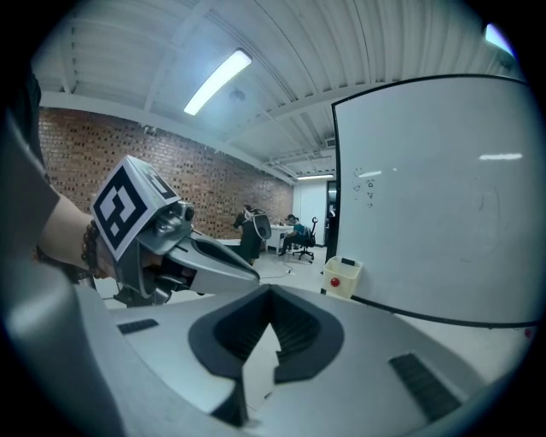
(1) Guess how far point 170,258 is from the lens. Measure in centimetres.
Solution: 9.0 centimetres
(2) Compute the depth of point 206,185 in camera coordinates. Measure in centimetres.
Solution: 226.7 centimetres
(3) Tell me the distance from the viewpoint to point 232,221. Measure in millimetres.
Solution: 2815 millimetres
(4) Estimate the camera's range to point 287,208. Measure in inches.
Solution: 188.3 inches
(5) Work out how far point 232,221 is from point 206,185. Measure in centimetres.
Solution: 95.7 centimetres
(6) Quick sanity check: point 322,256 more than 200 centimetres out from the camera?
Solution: yes
